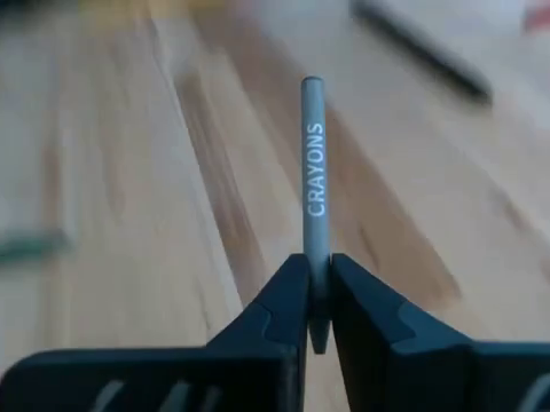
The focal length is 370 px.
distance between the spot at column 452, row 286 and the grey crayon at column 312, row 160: 86 mm
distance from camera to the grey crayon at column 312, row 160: 115 mm
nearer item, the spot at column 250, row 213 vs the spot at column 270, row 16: the spot at column 250, row 213
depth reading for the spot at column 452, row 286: 151 mm
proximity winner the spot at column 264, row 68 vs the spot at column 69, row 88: the spot at column 264, row 68
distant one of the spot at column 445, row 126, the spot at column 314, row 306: the spot at column 445, row 126
